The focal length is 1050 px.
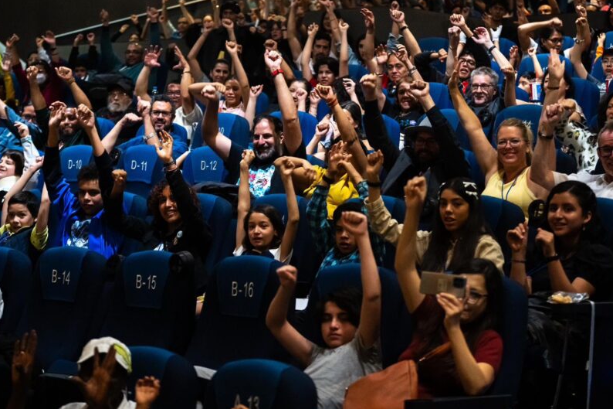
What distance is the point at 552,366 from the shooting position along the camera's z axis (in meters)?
3.22

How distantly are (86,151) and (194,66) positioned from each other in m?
2.00

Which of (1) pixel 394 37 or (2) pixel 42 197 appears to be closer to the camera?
(2) pixel 42 197

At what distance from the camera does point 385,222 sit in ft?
12.2

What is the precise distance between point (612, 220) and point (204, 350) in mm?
1465

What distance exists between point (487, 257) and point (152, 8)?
8.02 metres

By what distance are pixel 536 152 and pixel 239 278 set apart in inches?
51.2

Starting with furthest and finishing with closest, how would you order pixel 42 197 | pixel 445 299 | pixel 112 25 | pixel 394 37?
pixel 112 25
pixel 394 37
pixel 42 197
pixel 445 299

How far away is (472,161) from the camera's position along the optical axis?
4.80m

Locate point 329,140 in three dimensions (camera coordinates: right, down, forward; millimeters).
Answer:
(127, -358, 5836)

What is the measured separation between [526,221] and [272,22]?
4.95 meters

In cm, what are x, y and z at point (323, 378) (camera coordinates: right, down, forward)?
(5, 53, 319)

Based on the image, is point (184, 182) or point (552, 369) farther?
point (184, 182)

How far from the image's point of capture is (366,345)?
3194 millimetres

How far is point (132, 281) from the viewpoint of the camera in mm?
3890

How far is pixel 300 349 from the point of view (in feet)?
10.8

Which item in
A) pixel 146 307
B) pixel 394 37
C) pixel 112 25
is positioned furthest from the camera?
pixel 112 25

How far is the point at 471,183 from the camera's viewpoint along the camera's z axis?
3404 mm

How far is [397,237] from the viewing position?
3.75 m

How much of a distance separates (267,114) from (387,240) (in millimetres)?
1905

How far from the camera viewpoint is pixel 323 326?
131 inches

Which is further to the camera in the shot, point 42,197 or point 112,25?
point 112,25

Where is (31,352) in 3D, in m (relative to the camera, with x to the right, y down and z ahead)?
(-0.80, 0.43, 3.07)
